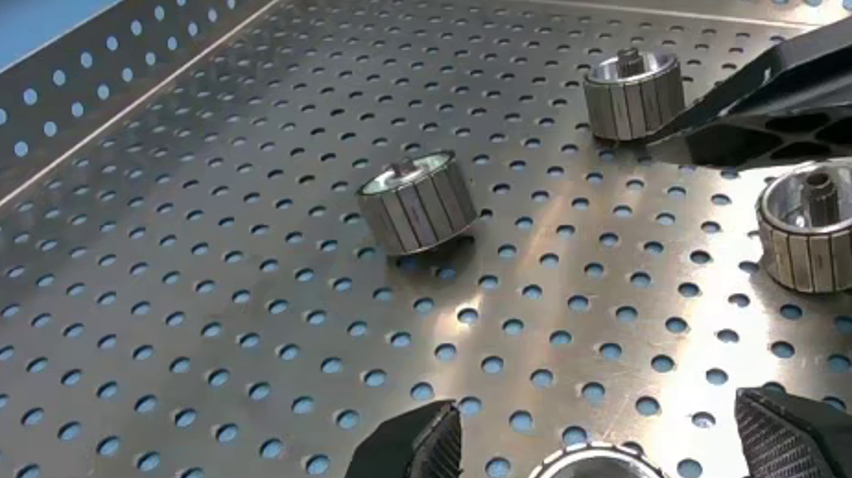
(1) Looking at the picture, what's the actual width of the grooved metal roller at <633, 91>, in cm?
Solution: About 3.7 cm.
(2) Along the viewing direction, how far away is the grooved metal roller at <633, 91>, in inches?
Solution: 10.4 in or so.
